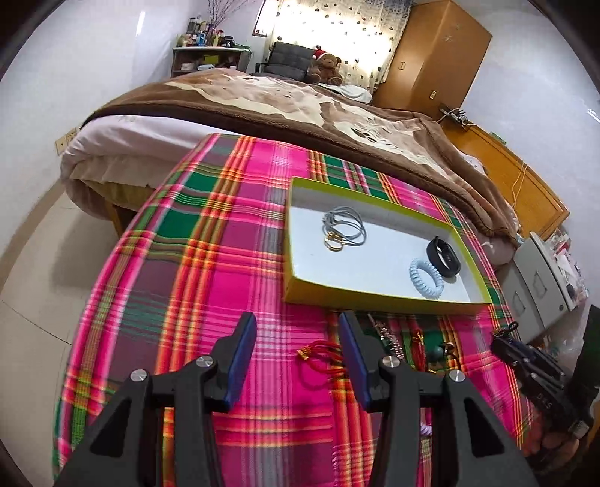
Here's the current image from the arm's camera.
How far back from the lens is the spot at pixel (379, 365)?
About 7.4 cm from the camera.

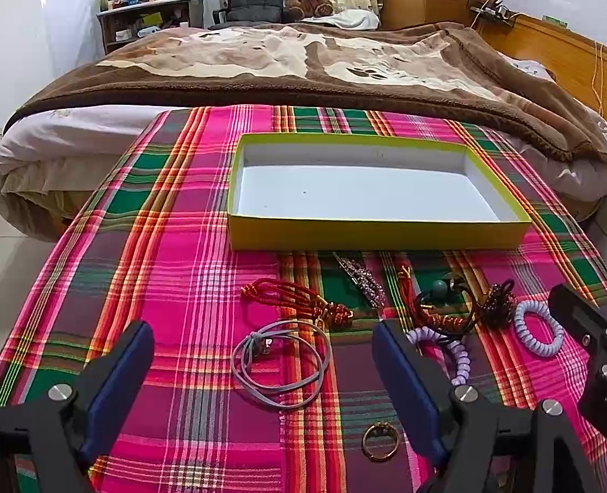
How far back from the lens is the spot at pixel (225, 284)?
About 23.1 cm from the camera.

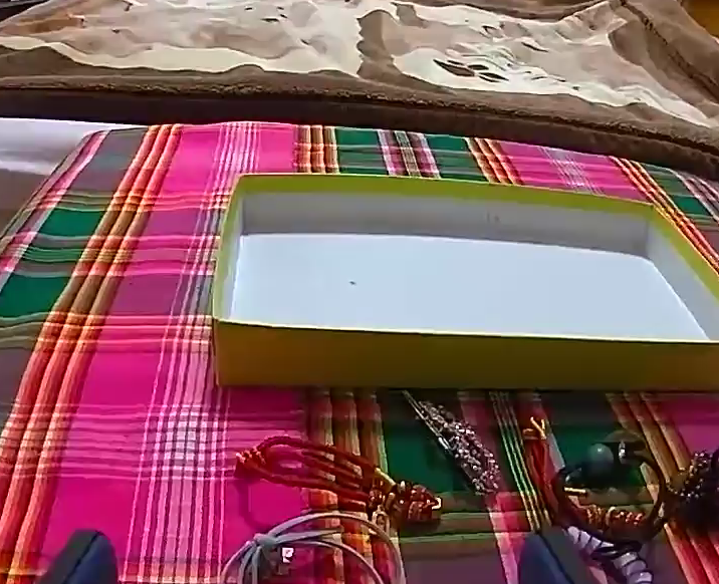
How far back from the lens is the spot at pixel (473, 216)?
About 38.0 cm from the camera.

